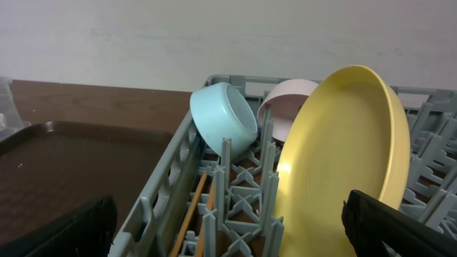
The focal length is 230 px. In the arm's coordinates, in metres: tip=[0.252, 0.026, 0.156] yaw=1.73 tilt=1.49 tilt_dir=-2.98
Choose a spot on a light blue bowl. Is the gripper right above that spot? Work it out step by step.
Light blue bowl: at (223, 115)
Where the gripper would land: below the picture
Offset right in the picture ≈ -0.006 m
Offset up in the picture ≈ 0.204 m
Picture right, in the arm's axes = (cos(yaw), sin(yaw)) = (cos(1.73), sin(1.73)) = (-0.159, 0.987)
Picture up, in the arm's axes = (-sin(yaw), cos(yaw)) = (-0.987, -0.159)
Move = offset right × picture right + offset up × picture up = -0.006 × (-0.159, 0.987) + 0.204 × (-0.987, -0.159) = (-0.200, -0.038) m
Target = tip + move = (0.252, 0.026) + (-0.200, -0.038) = (0.052, -0.012) m
Length of the move = √((-0.200)² + (-0.038)²) = 0.204 m
Lined up (within 0.02 m)? 0.204 ≥ 0.02, so no
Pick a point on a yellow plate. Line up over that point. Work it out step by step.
Yellow plate: at (345, 154)
Where the gripper would land: below the picture
Offset right in the picture ≈ 0.105 m
Offset up in the picture ≈ 0.103 m
Picture right, in the arm's axes = (cos(yaw), sin(yaw)) = (cos(1.73), sin(1.73)) = (-0.159, 0.987)
Picture up, in the arm's axes = (-sin(yaw), cos(yaw)) = (-0.987, -0.159)
Move = offset right × picture right + offset up × picture up = 0.105 × (-0.159, 0.987) + 0.103 × (-0.987, -0.159) = (-0.118, 0.087) m
Target = tip + move = (0.252, 0.026) + (-0.118, 0.087) = (0.134, 0.113) m
Length of the move = √((-0.118)² + 0.087²) = 0.147 m
Lined up before the move (within 0.02 m)? 0.147 ≥ 0.02, so no
